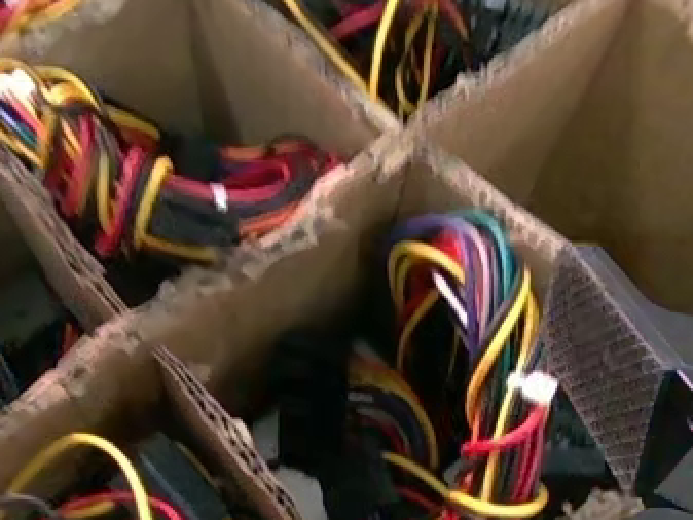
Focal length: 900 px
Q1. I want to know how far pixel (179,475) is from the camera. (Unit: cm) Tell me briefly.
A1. Estimated at 19 cm.

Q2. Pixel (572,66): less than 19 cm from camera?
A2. nope

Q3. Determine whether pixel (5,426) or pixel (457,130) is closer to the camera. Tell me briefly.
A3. Going with pixel (5,426).

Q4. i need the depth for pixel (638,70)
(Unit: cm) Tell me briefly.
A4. Somewhere near 26 cm.

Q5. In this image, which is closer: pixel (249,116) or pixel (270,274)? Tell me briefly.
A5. Pixel (270,274), by the look of it.

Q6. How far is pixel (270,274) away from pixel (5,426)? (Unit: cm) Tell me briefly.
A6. approx 7 cm

